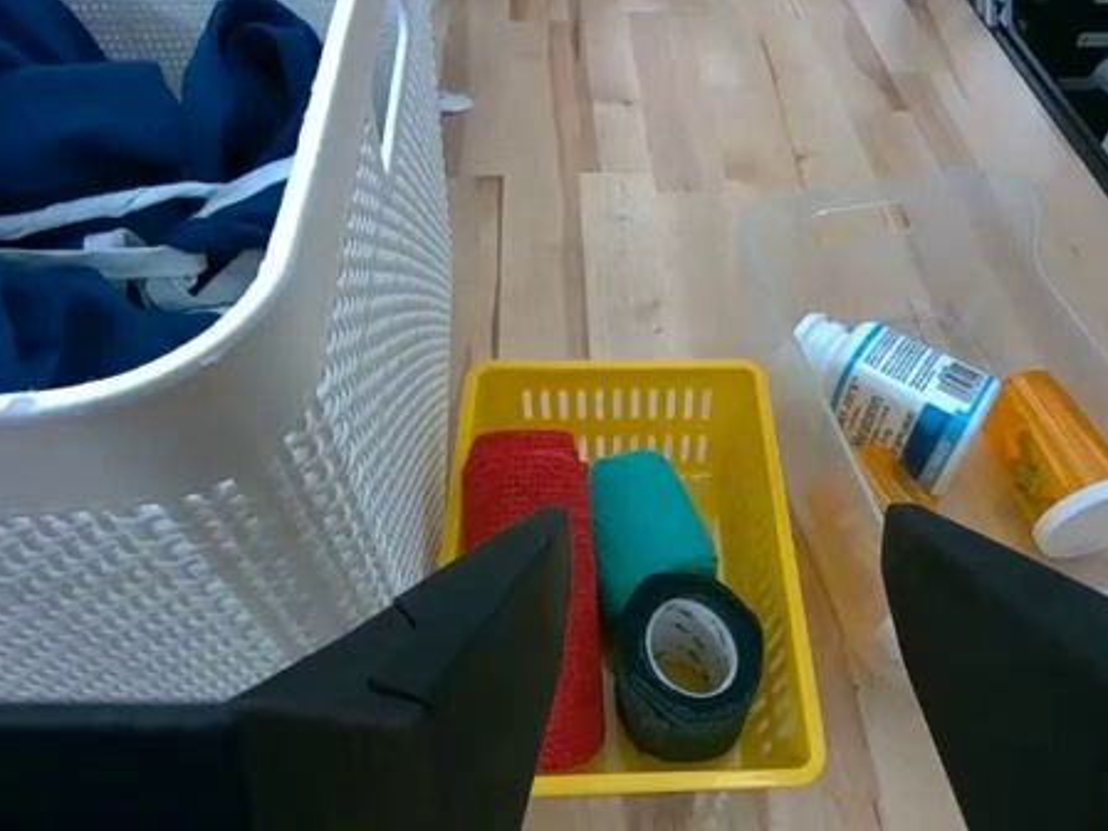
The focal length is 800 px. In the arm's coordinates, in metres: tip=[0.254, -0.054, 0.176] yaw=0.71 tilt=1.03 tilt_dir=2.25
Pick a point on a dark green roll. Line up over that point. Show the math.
Dark green roll: at (688, 634)
Going straight down, the gripper lands at: (672, 792)
Gap right in the image ~ 0.005 m
Gap up in the image ~ 0.049 m
Image right, in the arm's axes = (cos(yaw), sin(yaw)) = (cos(0.71), sin(0.71)) = (0.758, 0.652)
Image up, in the arm's axes = (-sin(yaw), cos(yaw)) = (-0.652, 0.758)
Move = gap right * image right + gap up * image up = 0.005 * (0.758, 0.652) + 0.049 * (-0.652, 0.758) = (-0.028, 0.040) m
Goal = tip + move = (0.254, -0.054) + (-0.028, 0.040) = (0.226, -0.014) m
Length of the move = sqrt((-0.028)**2 + 0.040**2) = 0.049 m
Lined up before moving (within 0.02 m)? 0.049 >= 0.02, so no
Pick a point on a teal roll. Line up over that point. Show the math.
Teal roll: at (649, 532)
Going straight down, the gripper lands at: (672, 792)
Gap right in the image ~ -0.008 m
Gap up in the image ~ 0.086 m
Image right, in the arm's axes = (cos(yaw), sin(yaw)) = (cos(0.71), sin(0.71)) = (0.758, 0.652)
Image up, in the arm's axes = (-sin(yaw), cos(yaw)) = (-0.652, 0.758)
Move = gap right * image right + gap up * image up = -0.008 * (0.758, 0.652) + 0.086 * (-0.652, 0.758) = (-0.062, 0.060) m
Goal = tip + move = (0.254, -0.054) + (-0.062, 0.060) = (0.192, 0.006) m
Length of the move = sqrt((-0.062)**2 + 0.060**2) = 0.086 m
Lined up before moving (within 0.02 m)? 0.086 >= 0.02, so no
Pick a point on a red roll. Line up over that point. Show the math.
Red roll: at (523, 473)
Going straight down, the gripper lands at: (672, 792)
Gap right in the image ~ -0.050 m
Gap up in the image ~ 0.095 m
Image right, in the arm's axes = (cos(yaw), sin(yaw)) = (cos(0.71), sin(0.71)) = (0.758, 0.652)
Image up, in the arm's axes = (-sin(yaw), cos(yaw)) = (-0.652, 0.758)
Move = gap right * image right + gap up * image up = -0.050 * (0.758, 0.652) + 0.095 * (-0.652, 0.758) = (-0.100, 0.039) m
Goal = tip + move = (0.254, -0.054) + (-0.100, 0.039) = (0.154, -0.015) m
Length of the move = sqrt((-0.100)**2 + 0.039**2) = 0.107 m
Lined up before moving (within 0.02 m)? 0.107 >= 0.02, so no
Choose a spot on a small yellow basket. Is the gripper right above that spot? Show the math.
Small yellow basket: at (683, 409)
Going straight down, the gripper lands at: (672, 792)
Gap right in the image ~ 0.006 m
Gap up in the image ~ 0.150 m
Image right, in the arm's axes = (cos(yaw), sin(yaw)) = (cos(0.71), sin(0.71)) = (0.758, 0.652)
Image up, in the arm's axes = (-sin(yaw), cos(yaw)) = (-0.652, 0.758)
Move = gap right * image right + gap up * image up = 0.006 * (0.758, 0.652) + 0.150 * (-0.652, 0.758) = (-0.093, 0.118) m
Goal = tip + move = (0.254, -0.054) + (-0.093, 0.118) = (0.161, 0.064) m
Length of the move = sqrt((-0.093)**2 + 0.118**2) = 0.150 m
Lined up (within 0.02 m)? 0.150 >= 0.02, so no
